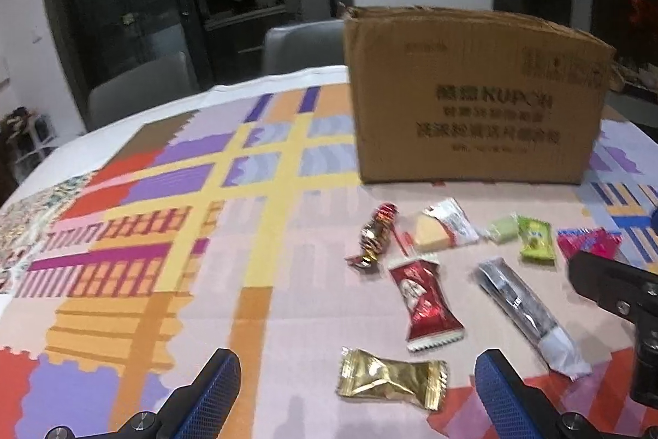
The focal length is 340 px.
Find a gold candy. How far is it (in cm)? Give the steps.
Pixel: (368, 375)
Opposite edges: (340, 372), (447, 387)
Span in pixels = sqrt((447 - 340)^2 + (387 - 372)^2) = 108 px
Physical span: about 6.0 cm
Distance from the camera = focal length * physical span / span in pixels = 340 * 6.0 / 108 = 18.9 cm
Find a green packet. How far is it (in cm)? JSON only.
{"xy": [535, 232], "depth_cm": 22.8}
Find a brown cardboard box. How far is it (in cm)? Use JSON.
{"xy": [457, 94], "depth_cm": 23.1}
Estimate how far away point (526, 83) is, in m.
0.215
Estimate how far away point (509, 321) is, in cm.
19.7
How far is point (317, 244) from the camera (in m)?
0.260
